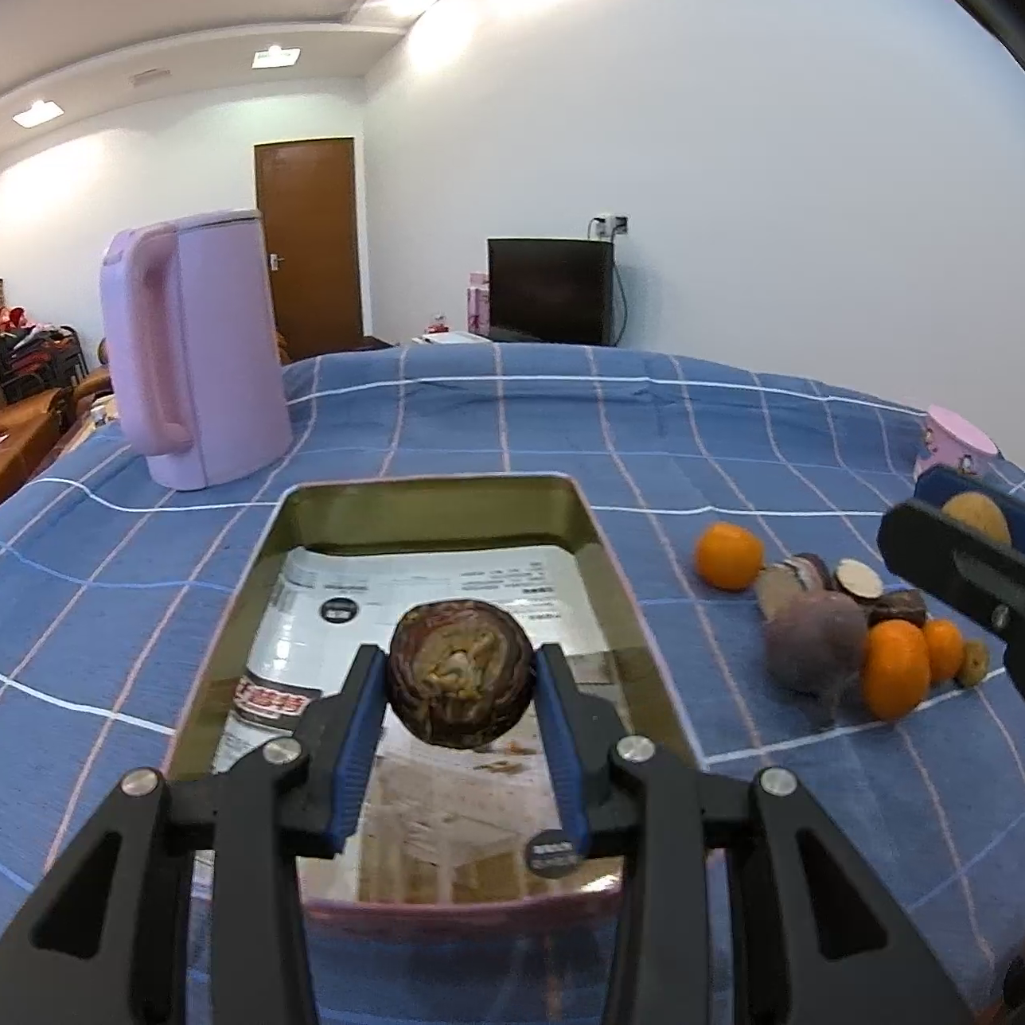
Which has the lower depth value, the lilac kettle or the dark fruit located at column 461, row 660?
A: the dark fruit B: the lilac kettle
A

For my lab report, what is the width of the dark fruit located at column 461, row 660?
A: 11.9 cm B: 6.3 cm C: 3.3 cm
C

